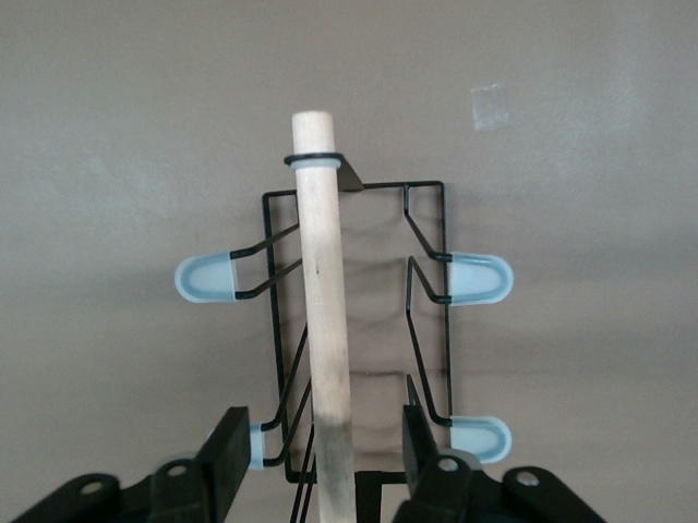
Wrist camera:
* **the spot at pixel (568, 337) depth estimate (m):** 0.311
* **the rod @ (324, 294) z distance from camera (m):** 0.141
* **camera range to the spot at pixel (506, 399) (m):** 0.320
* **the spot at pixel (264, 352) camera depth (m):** 0.332
